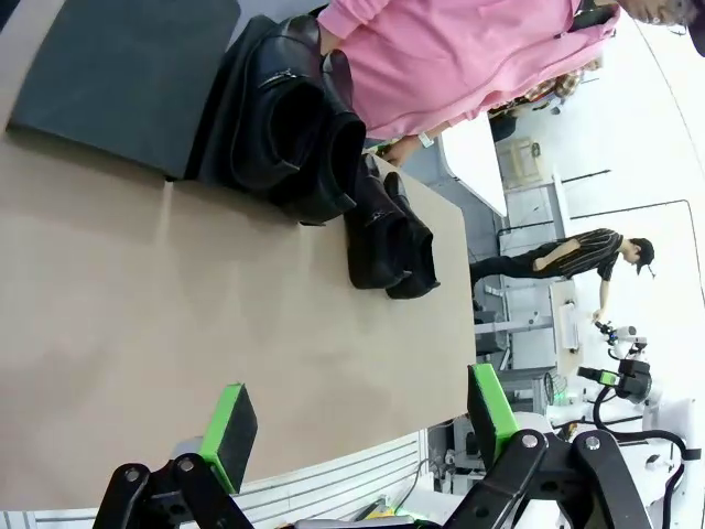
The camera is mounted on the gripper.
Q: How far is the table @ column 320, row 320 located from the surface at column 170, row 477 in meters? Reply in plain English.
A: Roughly 0.540 metres.
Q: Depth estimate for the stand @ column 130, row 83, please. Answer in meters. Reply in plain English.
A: About 0.340 metres.
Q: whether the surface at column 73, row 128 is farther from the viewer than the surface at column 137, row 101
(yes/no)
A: No
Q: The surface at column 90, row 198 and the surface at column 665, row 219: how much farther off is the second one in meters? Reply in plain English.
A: Close to 2.883 metres.
